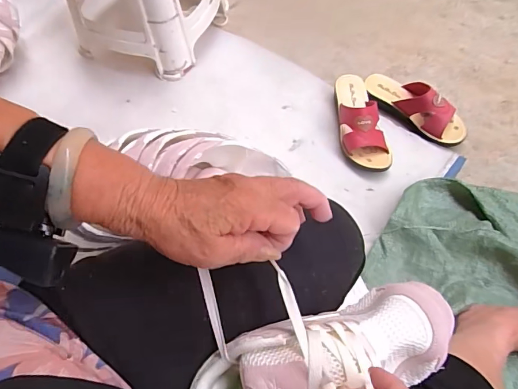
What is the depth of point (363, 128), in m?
0.79
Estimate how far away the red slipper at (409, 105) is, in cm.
85.3
